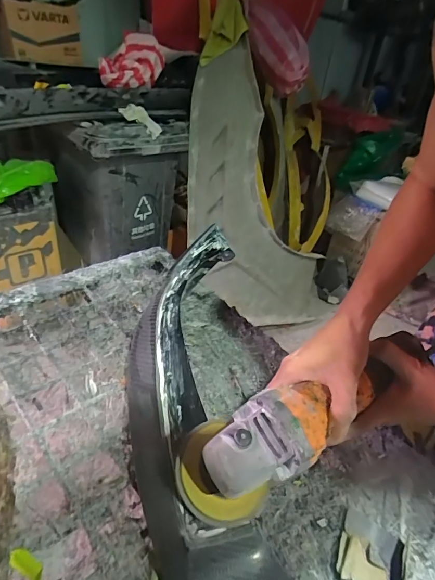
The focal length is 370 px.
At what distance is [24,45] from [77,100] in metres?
0.30

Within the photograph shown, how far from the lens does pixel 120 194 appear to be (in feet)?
5.10

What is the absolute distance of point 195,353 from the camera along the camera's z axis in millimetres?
551

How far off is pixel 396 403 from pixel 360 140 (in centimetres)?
219.0

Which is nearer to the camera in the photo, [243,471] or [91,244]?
[243,471]

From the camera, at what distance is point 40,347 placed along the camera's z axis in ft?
1.69

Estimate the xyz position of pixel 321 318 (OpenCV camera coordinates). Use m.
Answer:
(0.593, 0.161, 2.112)

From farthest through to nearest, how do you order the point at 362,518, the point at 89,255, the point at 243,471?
the point at 89,255
the point at 362,518
the point at 243,471

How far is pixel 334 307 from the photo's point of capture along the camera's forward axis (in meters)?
2.16

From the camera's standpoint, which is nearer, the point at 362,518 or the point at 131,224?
the point at 362,518

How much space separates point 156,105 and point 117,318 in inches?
50.38

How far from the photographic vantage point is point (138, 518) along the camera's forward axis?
373 mm

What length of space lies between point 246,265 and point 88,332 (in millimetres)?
1217

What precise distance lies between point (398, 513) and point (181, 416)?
259 mm

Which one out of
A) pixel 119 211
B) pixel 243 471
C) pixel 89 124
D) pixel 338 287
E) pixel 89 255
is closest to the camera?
pixel 243 471

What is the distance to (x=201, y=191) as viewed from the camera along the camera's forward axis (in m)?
1.59

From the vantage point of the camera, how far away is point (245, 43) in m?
1.52

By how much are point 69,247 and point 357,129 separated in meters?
1.75

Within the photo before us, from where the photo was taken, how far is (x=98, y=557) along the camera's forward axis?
33.9 cm

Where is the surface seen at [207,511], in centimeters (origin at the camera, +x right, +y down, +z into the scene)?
(-0.9, 20.0, 33.3)

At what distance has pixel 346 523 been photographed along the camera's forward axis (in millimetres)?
390

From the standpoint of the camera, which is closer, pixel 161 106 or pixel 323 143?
pixel 161 106

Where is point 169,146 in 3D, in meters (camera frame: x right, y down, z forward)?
(-0.199, -0.592, 1.519)
